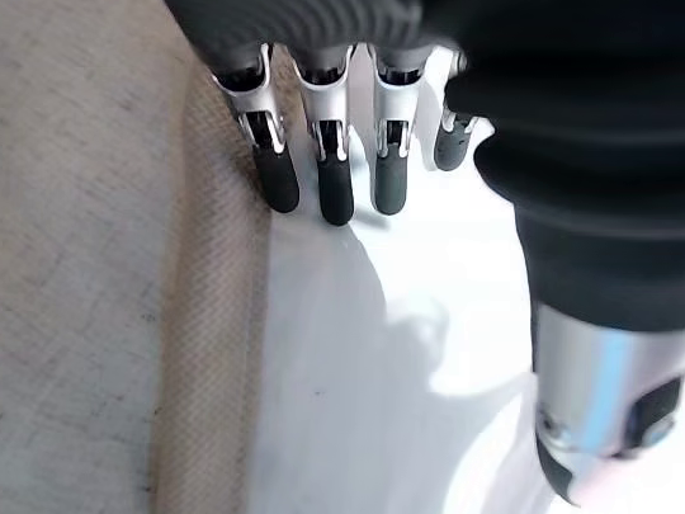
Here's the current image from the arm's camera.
Query: Find which of the point at (244, 331) and the point at (653, 369) lies farther from the camera.
Result: the point at (244, 331)
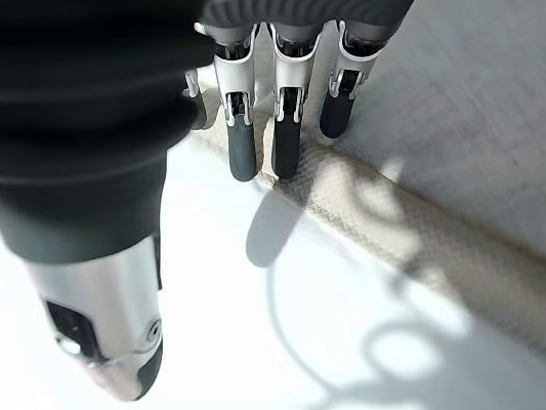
Query: Find which of the point at (421, 404) and the point at (85, 153) lies farther from the camera.
Result: the point at (421, 404)
